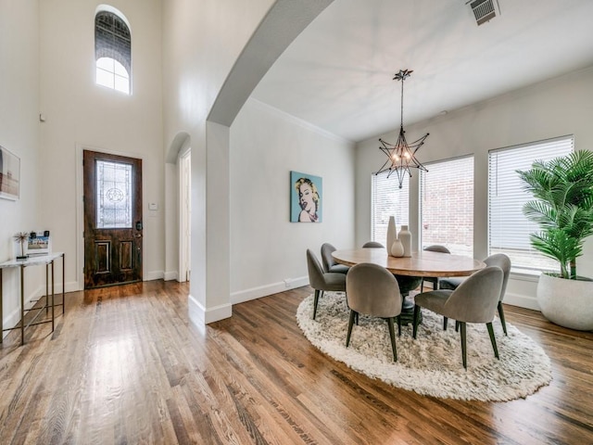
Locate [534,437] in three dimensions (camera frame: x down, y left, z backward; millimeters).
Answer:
(1179, -1307, -1279)

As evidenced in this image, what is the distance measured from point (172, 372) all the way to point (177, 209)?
3383 millimetres

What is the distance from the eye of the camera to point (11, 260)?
8.14 ft

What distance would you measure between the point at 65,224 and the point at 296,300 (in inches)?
151

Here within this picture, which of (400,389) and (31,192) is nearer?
(400,389)

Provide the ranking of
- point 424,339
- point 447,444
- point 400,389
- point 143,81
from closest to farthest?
point 447,444 → point 400,389 → point 424,339 → point 143,81

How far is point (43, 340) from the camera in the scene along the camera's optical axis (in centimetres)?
221

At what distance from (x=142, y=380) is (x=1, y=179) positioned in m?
2.46

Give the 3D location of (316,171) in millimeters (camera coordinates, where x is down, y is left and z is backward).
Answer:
(-982, -387, -4523)

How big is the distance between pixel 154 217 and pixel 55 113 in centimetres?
207

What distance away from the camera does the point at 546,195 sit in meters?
2.69

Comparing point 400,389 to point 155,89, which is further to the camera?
point 155,89

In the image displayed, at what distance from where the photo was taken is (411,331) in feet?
7.95

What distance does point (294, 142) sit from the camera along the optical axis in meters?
4.14

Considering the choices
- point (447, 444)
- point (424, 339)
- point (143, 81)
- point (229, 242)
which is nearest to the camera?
point (447, 444)

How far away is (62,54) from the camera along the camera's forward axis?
3.68 metres

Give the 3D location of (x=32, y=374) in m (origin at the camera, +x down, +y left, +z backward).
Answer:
(1.14, 1.98, -1.75)

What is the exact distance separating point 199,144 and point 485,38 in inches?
127

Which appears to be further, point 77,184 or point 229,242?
point 77,184

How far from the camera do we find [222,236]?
278cm

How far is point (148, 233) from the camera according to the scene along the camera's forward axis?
4430 mm

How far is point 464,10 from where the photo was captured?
2014 mm

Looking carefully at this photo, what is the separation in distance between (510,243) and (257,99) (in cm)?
429
